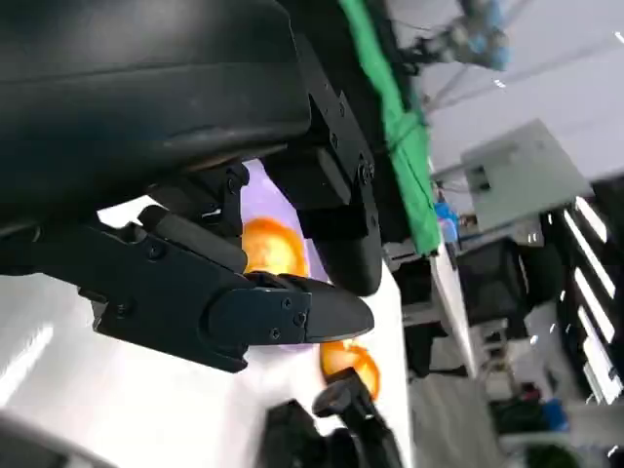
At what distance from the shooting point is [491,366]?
4638 mm

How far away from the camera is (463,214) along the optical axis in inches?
87.16

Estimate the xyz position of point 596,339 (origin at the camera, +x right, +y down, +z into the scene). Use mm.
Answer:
(3052, 1147, 4149)

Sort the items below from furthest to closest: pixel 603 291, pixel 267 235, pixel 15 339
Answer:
pixel 603 291 > pixel 267 235 > pixel 15 339

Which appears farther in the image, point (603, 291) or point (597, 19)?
point (603, 291)

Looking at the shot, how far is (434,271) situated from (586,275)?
3.85 metres

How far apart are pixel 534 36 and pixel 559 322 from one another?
3.54 meters

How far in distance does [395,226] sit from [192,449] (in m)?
0.88

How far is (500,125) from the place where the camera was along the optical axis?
210.7 cm

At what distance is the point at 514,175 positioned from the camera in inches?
56.18

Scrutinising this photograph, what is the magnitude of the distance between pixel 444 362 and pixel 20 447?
185.8 cm

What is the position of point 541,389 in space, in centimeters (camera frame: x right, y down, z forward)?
(262.2, 180.9, 443.8)

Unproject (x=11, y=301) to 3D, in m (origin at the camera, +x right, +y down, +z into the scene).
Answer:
(-0.145, 0.032, 0.180)

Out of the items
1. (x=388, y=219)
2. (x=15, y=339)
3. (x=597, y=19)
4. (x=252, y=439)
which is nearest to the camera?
(x=15, y=339)

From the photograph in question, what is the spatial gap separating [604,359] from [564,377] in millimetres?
460

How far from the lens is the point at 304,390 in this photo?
0.41 metres

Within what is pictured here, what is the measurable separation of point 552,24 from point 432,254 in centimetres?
147.5

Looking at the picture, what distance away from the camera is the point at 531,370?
4486mm

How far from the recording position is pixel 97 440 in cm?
19.9

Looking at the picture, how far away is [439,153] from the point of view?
7.468ft

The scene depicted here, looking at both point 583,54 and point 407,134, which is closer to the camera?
point 407,134

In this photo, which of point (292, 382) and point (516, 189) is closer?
point (292, 382)

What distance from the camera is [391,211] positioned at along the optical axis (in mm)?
1030
